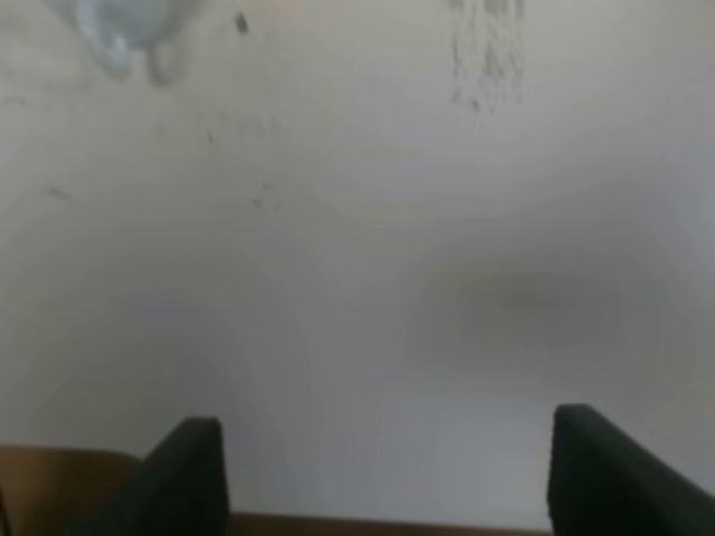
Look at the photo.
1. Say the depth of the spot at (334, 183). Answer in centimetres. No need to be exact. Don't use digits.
Thirty-six centimetres.
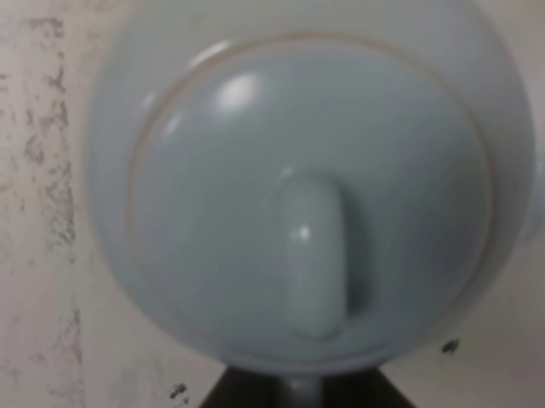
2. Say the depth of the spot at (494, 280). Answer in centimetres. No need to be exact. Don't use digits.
Twenty-six centimetres.
